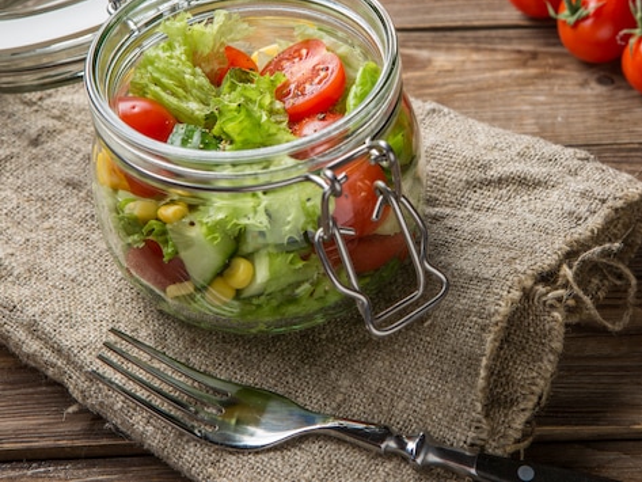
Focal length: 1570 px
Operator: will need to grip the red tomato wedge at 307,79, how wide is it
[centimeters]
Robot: 2.7cm
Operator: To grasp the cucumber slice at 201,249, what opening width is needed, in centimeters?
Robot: 2.0cm
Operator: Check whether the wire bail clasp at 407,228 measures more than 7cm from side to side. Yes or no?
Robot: no
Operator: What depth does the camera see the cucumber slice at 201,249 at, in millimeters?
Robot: 485mm
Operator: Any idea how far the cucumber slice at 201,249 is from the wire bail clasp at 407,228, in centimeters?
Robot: 6.4cm
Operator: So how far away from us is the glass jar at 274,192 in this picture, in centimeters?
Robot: 47.9cm
